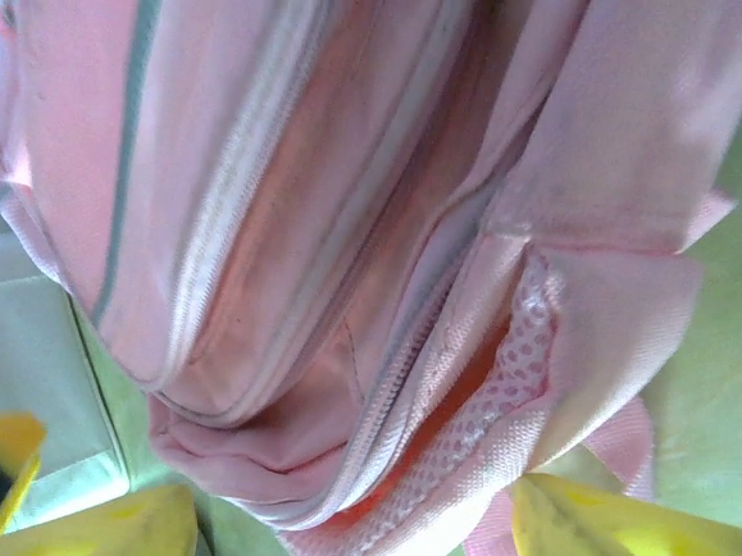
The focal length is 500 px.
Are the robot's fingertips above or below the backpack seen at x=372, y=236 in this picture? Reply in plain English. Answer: In the picture, the robot's fingertips are below the backpack seen at x=372, y=236.
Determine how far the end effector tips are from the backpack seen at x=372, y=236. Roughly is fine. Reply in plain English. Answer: The Euclidean distance from the gripper fingertips to the backpack seen at x=372, y=236 is 6 cm.
